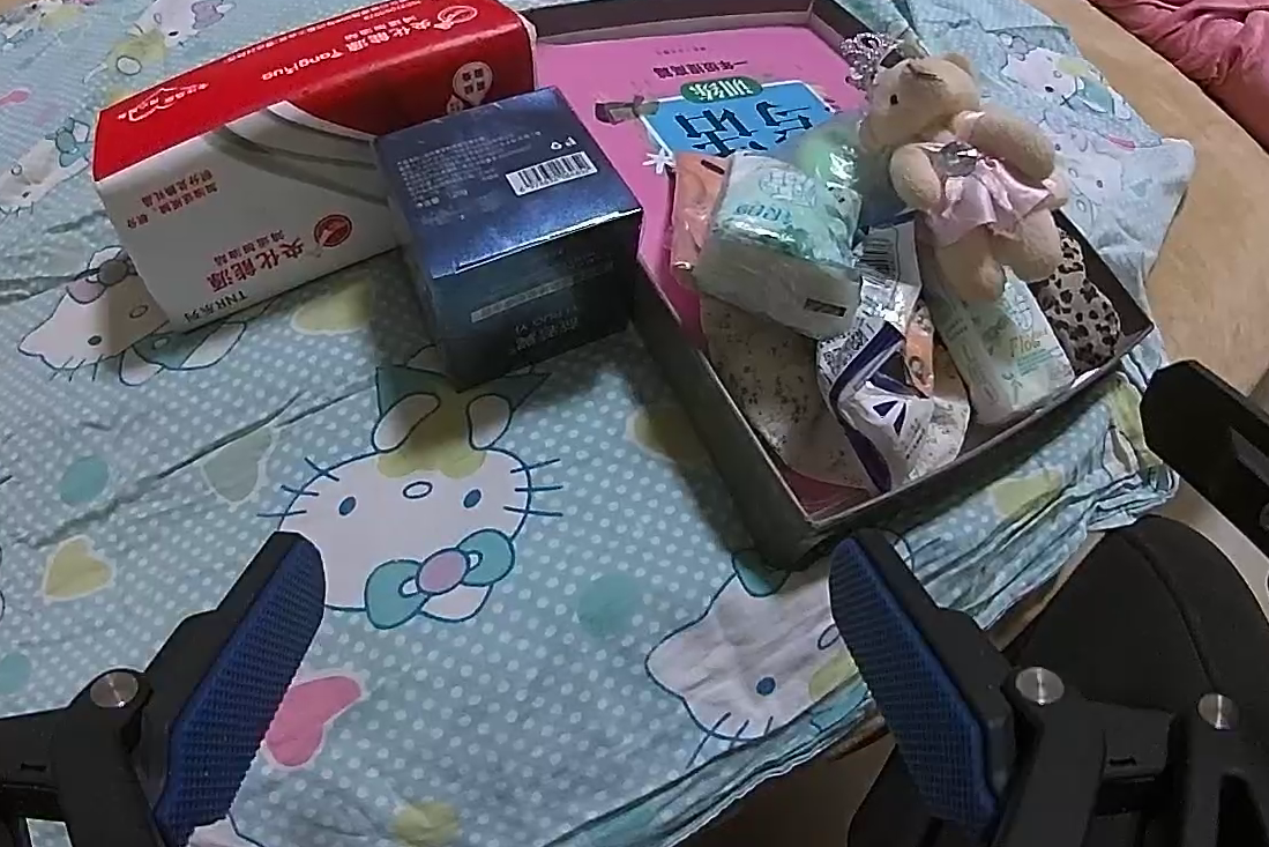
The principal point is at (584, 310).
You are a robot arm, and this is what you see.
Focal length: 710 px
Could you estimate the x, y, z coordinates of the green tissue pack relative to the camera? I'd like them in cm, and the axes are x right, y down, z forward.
(5.8, -3.1, 20.7)

